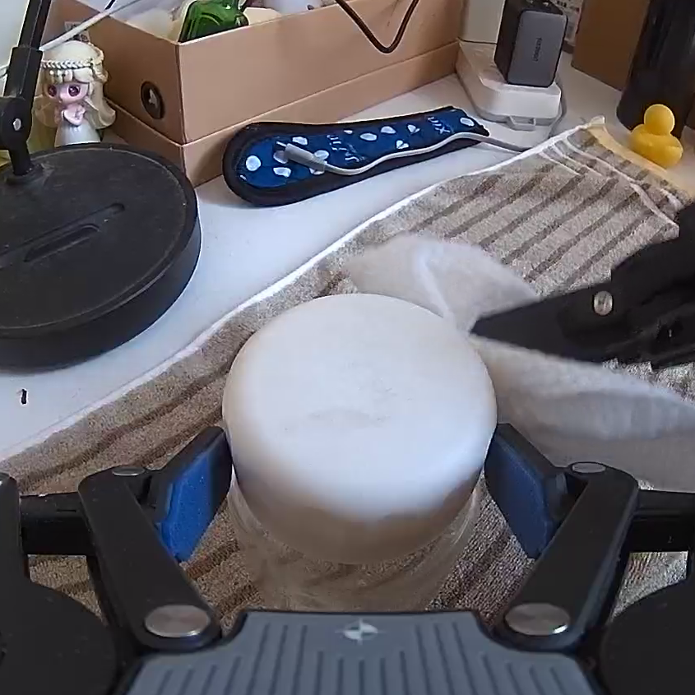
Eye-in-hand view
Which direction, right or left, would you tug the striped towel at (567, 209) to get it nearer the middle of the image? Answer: left
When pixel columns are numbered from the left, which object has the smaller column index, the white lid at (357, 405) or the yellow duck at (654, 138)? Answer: the white lid
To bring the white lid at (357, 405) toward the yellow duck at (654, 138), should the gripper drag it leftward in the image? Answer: no
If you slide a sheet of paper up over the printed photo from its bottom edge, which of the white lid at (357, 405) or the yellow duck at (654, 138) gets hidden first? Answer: the white lid
